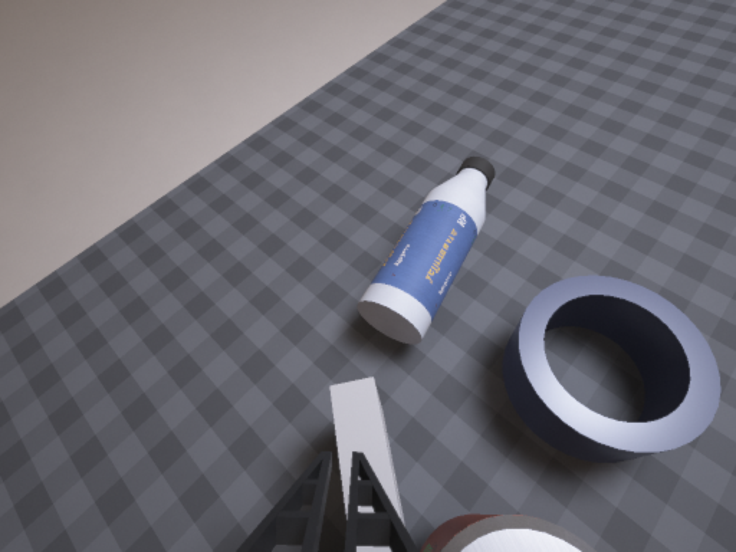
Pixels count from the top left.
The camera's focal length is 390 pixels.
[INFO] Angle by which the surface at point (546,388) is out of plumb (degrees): 89
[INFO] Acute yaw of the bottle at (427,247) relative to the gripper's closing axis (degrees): 61
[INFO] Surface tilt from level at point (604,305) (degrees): 90
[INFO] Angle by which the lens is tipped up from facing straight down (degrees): 32
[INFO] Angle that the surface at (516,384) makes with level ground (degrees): 90
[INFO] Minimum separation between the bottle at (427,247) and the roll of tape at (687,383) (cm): 5
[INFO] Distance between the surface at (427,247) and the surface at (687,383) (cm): 16
